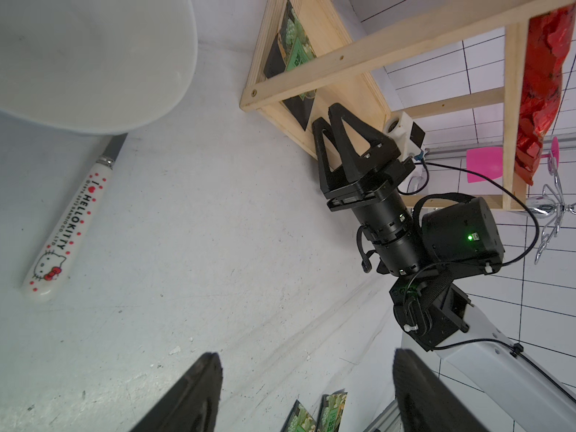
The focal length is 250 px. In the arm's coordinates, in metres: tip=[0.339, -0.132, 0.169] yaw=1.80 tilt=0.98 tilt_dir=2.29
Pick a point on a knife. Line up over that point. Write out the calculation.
Knife: pixel (66, 228)
Spot straight below the gripper: (142, 283)
Gap right in the image ≈ -0.040 m
Gap up in the image ≈ 0.043 m
Image right, in the arm's axes = (cos(yaw), sin(yaw)) = (cos(1.80), sin(1.80)) = (-0.227, 0.974)
Image up, in the arm's axes = (-sin(yaw), cos(yaw)) = (-0.974, -0.227)
Move = gap right × image right + gap up × image up = -0.040 × (-0.227, 0.974) + 0.043 × (-0.974, -0.227) = (-0.033, -0.049) m
New position = tip + move = (0.339, -0.132) + (-0.033, -0.049) = (0.306, -0.181) m
Length of the move = √((-0.033)² + (-0.049)²) = 0.059 m
Lined up before the move (within 0.02 m)? 0.059 ≥ 0.02, so no
